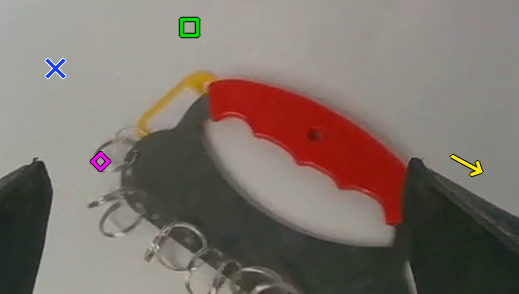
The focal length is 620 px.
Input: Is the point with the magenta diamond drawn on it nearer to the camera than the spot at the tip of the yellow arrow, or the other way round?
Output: spot at the tip of the yellow arrow
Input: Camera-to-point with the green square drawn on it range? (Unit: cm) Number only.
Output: 32.5
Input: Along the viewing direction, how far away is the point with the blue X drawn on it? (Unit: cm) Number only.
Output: 33.9
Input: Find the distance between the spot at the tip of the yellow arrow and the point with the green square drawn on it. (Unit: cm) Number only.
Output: 16.1
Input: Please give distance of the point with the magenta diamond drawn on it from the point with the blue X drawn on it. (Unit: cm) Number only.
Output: 6.5
